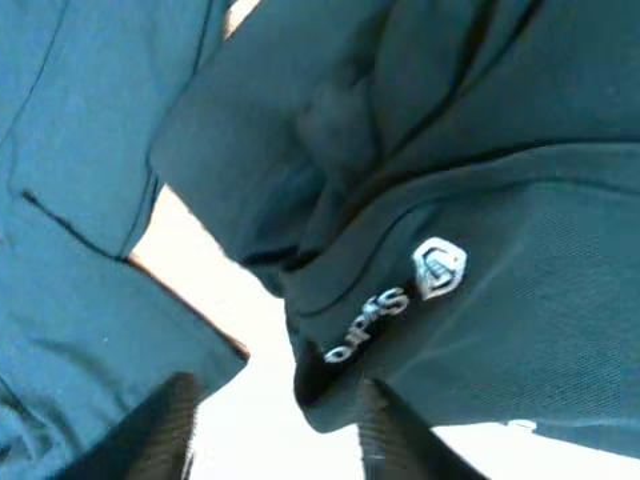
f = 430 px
At which pixel can you see a small white logo, and how far away, in millimetres? It may not be in the frame, in which case answer "N/A".
Answer:
(x=436, y=267), 131 mm
